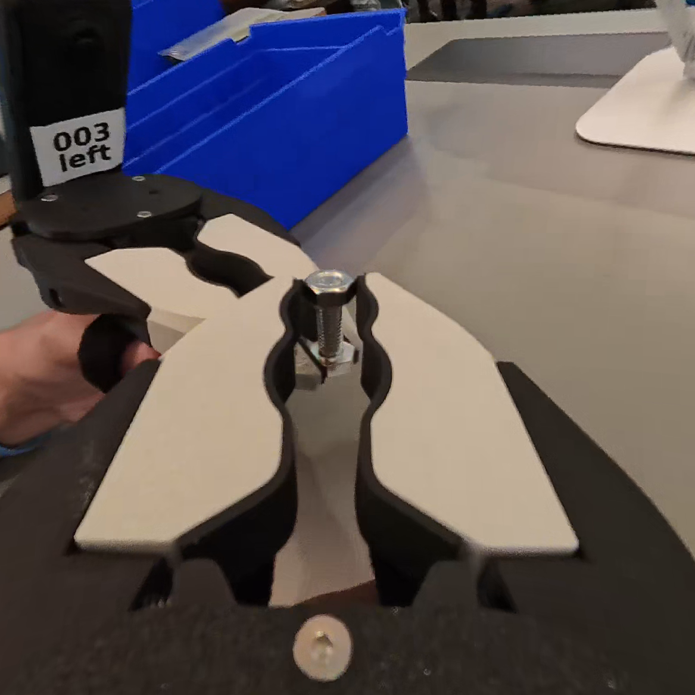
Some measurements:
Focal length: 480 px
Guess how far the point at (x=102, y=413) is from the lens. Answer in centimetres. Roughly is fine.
8 centimetres
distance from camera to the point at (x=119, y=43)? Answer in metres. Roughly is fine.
0.17 metres
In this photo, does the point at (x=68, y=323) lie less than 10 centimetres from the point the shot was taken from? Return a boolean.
false
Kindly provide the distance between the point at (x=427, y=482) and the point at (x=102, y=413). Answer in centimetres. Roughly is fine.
6 centimetres
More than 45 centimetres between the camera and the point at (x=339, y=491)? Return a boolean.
false
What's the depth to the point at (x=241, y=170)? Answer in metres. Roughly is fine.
0.32 metres
